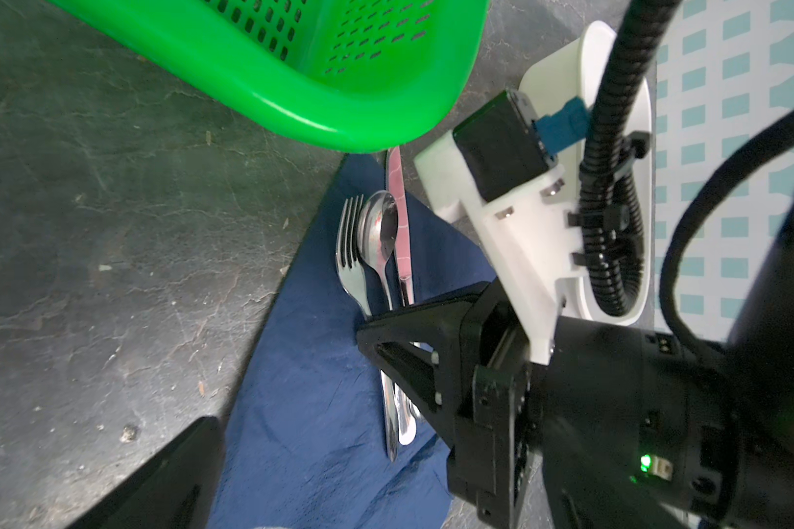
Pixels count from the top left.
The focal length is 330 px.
The vertical component of the dark navy square paper napkin located at x=310, y=477's offset from the gripper axis, in the wrist image, is 0.107 meters down.
Your fingertips get to the silver spoon located at x=379, y=212 if you move the hand 0.002 meters right, 0.015 meters up and 0.133 meters forward.
With respect to the gripper tips, the lateral displacement of the fork located at x=349, y=267 is 0.016 meters left.
The side-to-side move that centers the gripper on the dark navy square paper napkin located at x=310, y=477 is 0.039 meters left.
